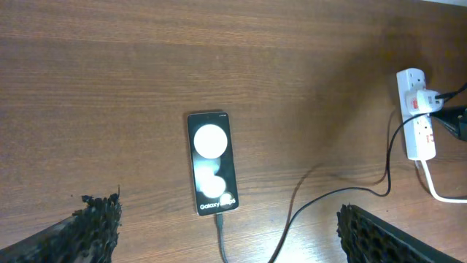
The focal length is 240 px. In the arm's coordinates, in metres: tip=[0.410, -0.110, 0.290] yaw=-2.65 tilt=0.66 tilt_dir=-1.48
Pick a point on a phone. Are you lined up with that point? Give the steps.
Phone: pixel (213, 168)
Where the gripper would land if lowered vertically: (177, 178)
Offset right in the picture ≈ 0.057 m
Offset up in the picture ≈ 0.017 m
Picture right, in the arm's axes = (cos(yaw), sin(yaw)) = (cos(-2.65), sin(-2.65)) = (-0.882, -0.472)
Picture up, in the arm's axes = (-sin(yaw), cos(yaw)) = (0.472, -0.882)
Move = offset right × picture right + offset up × picture up = 0.057 × (-0.882, -0.472) + 0.017 × (0.472, -0.882) = (-0.042, -0.042) m
Goal = tip + move = (0.410, -0.110) + (-0.042, -0.042) = (0.368, -0.152) m
Distance to move = √((-0.042)² + (-0.042)²) = 0.059 m
Lined up (within 0.02 m)? 0.059 ≥ 0.02, so no
